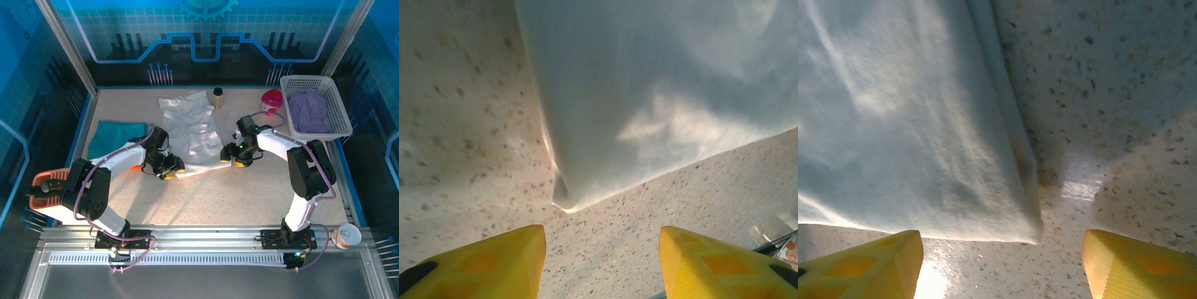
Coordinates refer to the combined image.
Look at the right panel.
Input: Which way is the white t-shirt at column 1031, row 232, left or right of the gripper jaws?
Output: Going by the photo, right.
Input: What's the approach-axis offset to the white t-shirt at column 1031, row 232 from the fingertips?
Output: Looks like 0.01 meters.
